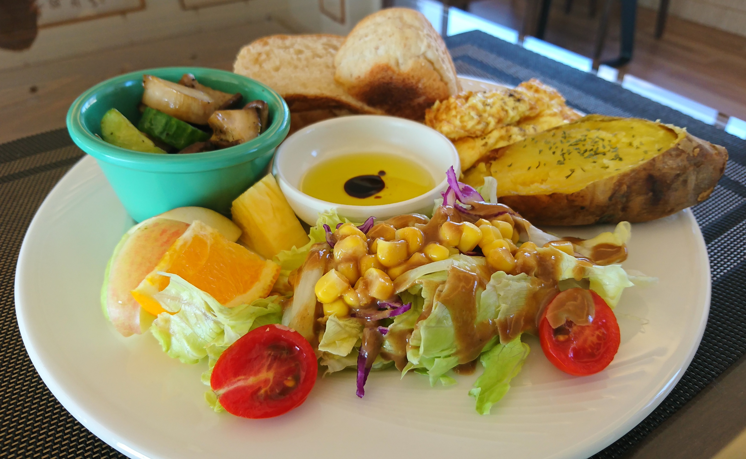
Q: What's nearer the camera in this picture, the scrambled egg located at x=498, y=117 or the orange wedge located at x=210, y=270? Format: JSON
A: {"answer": "orange wedge"}
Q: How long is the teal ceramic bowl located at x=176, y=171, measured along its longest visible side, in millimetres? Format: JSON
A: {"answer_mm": 79}
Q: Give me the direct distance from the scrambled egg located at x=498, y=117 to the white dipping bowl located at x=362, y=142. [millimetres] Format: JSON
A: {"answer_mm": 65}
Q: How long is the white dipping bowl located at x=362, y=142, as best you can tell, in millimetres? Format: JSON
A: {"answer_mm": 85}
